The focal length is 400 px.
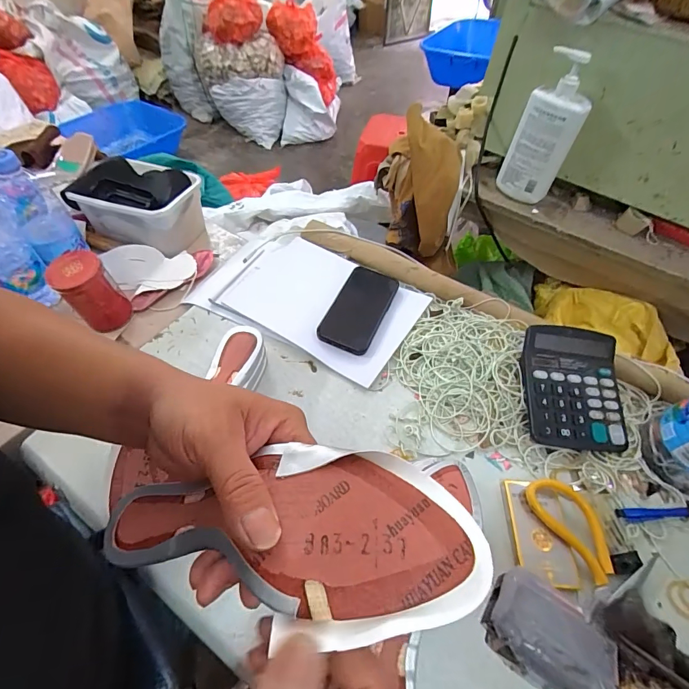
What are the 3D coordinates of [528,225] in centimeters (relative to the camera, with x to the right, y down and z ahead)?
(41.2, -26.8, 89.9)

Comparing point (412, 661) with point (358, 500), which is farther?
point (412, 661)

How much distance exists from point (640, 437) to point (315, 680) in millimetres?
474

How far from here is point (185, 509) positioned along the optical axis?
0.867 feet

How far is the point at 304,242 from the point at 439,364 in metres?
0.319

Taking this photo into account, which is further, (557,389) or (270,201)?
(270,201)

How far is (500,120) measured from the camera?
888 millimetres

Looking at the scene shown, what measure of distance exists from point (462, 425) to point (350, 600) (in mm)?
329

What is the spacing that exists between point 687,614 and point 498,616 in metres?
0.291

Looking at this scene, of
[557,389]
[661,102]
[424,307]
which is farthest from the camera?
[661,102]

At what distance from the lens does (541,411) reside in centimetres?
46.0

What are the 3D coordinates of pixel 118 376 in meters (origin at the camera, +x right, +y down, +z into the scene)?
(-0.155, 0.022, 0.276)

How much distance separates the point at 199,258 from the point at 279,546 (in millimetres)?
570

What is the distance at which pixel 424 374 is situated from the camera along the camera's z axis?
1.707 ft

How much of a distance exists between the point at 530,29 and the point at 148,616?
3.596ft

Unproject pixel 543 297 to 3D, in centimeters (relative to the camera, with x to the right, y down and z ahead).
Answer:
(51.0, -11.9, 102.7)

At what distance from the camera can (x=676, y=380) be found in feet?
1.766

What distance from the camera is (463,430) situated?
48.1 cm

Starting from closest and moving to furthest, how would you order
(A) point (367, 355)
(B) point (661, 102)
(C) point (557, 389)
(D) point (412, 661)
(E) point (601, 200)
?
1. (D) point (412, 661)
2. (C) point (557, 389)
3. (A) point (367, 355)
4. (B) point (661, 102)
5. (E) point (601, 200)

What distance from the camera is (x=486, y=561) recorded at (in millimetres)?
196

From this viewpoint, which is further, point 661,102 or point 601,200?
point 601,200

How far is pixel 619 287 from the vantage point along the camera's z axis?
890 millimetres

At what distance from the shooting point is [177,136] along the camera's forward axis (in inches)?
91.63
